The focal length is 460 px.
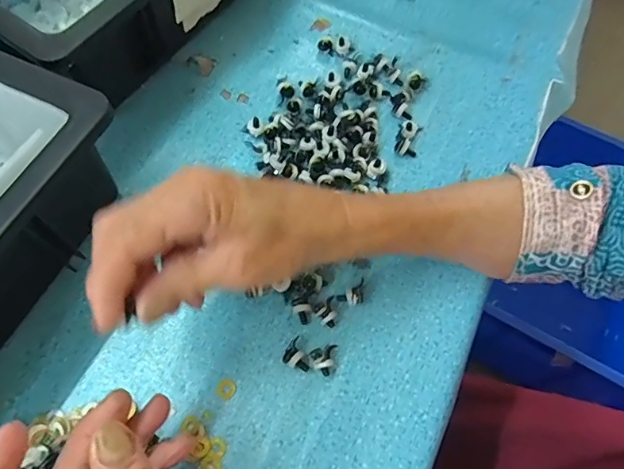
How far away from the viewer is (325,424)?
0.280 m

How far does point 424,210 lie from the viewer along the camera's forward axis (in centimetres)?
27.1

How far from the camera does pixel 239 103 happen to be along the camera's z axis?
38.5cm

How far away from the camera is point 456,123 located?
381mm

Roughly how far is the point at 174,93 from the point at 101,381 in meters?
0.233

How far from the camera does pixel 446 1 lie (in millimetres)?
439

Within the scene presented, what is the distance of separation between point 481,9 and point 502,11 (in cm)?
1.9

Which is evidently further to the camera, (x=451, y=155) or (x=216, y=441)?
(x=451, y=155)

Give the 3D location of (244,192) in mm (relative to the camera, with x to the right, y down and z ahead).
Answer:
(-32, -20, 217)

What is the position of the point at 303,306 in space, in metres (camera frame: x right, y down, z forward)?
(-0.006, 0.047, 0.305)

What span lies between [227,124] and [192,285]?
191mm

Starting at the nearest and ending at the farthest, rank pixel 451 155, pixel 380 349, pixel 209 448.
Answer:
1. pixel 209 448
2. pixel 380 349
3. pixel 451 155

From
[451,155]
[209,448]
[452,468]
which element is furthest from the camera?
[452,468]

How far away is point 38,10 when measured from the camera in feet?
1.263

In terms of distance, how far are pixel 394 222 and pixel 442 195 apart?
0.046 m

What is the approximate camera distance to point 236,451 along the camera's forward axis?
273mm

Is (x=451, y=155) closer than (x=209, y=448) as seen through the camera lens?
No

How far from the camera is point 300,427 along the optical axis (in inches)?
11.00

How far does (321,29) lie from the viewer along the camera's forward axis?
0.417 m

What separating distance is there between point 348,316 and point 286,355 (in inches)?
1.93

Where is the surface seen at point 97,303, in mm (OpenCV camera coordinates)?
(-96, 31, 207)

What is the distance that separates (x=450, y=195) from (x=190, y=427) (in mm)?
211

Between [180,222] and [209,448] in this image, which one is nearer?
[180,222]
